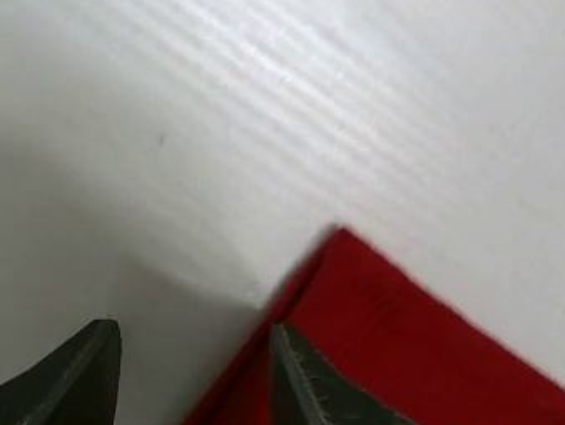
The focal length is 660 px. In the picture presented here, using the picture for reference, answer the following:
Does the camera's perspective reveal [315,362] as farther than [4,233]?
No

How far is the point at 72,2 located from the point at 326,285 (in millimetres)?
85

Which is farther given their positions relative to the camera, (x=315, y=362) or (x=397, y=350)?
(x=397, y=350)

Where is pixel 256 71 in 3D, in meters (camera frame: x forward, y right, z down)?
(0.146, -0.006, -0.031)

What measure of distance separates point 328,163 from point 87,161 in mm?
54

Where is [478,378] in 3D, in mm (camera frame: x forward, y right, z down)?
(177, 52, 44)

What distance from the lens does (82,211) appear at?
0.14 meters

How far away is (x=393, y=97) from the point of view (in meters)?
0.16

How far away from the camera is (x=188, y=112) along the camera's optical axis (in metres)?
0.14

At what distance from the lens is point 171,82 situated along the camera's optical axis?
0.14m

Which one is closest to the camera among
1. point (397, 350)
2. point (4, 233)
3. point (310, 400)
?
point (310, 400)

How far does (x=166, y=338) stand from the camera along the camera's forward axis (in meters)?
0.15

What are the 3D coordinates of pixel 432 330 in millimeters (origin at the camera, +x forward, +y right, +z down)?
(170, 38, 30)

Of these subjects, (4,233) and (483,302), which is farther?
(483,302)

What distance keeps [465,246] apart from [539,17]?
0.06 metres

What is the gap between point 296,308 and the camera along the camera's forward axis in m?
0.16

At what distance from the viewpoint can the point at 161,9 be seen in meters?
0.14

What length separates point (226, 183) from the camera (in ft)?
0.49

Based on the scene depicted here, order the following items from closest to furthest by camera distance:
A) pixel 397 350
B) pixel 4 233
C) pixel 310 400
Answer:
pixel 310 400 → pixel 4 233 → pixel 397 350

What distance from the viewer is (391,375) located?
0.556 ft

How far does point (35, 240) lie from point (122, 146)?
2.8 centimetres
